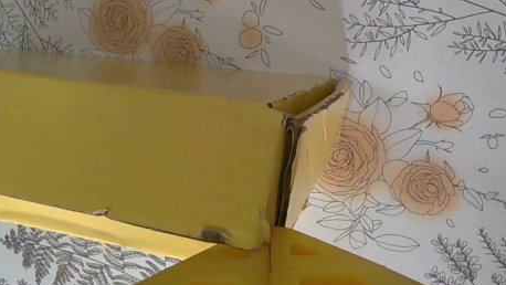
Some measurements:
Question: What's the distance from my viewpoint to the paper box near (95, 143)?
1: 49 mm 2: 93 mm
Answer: 2

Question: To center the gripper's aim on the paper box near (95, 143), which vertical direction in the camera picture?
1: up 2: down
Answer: 1

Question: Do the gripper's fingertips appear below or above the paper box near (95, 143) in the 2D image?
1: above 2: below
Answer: 2

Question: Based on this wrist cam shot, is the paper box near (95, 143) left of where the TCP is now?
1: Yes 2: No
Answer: 1

